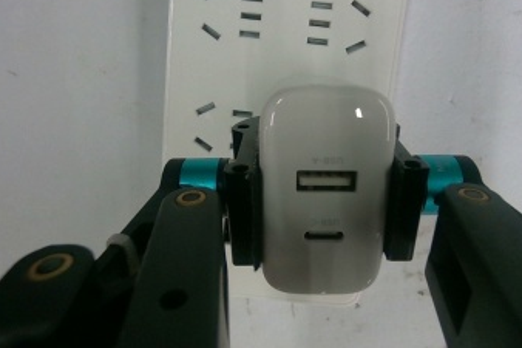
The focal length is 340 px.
### What would the white USB charger measure tip to tip? In cm, please.
5.9 centimeters.

### Would a 2.1 centimeters slot accommodate the white USB charger widthwise? True or false?
False.

### What's the distance to the white USB charger from the camera position? In cm, please.
8.7 centimeters.

